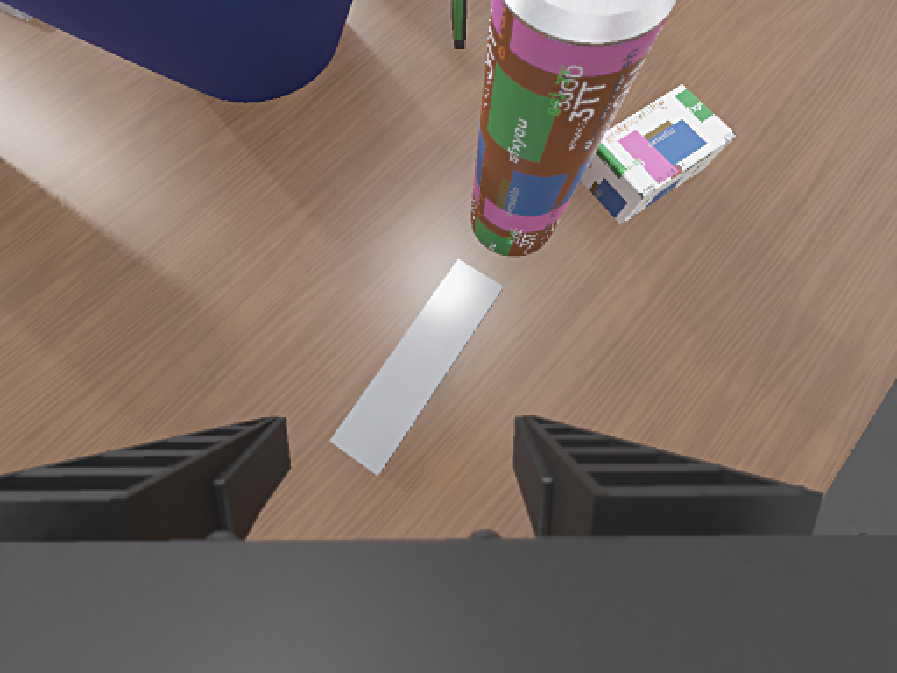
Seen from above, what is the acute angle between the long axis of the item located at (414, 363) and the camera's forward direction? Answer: ~34°.
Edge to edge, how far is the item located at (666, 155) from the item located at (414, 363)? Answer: ~9.0 centimeters.
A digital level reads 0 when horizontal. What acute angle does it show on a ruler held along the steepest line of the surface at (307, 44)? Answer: ~58°.
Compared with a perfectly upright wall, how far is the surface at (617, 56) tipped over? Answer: ~0°.
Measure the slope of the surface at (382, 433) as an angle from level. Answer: ~0°.
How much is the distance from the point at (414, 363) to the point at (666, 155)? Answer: ~18.9 centimeters.
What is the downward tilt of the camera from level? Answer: ~76°.
